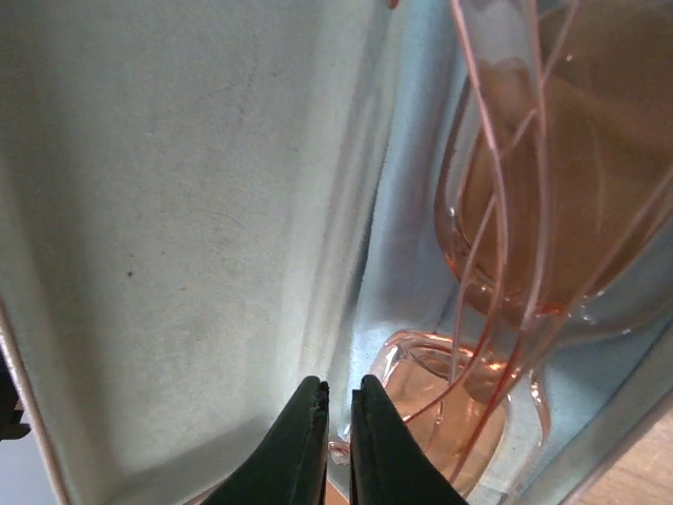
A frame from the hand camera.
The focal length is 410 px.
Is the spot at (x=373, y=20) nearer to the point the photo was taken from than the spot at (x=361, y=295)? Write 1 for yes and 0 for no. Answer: 1
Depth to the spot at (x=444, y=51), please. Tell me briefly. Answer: About 7.4 centimeters.
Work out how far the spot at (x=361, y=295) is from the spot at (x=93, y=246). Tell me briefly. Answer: They're about 6.2 centimeters apart.
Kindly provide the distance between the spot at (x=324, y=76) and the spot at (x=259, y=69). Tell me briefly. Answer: It comes to 1.3 centimeters.
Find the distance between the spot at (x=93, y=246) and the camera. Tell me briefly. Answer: Looks like 7.7 centimeters.
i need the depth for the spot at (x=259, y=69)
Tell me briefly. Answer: Somewhere near 7.8 centimeters.
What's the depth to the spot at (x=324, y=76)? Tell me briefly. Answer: Close to 8.2 centimeters.
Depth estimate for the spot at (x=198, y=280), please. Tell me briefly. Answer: Roughly 9.5 centimeters from the viewpoint.
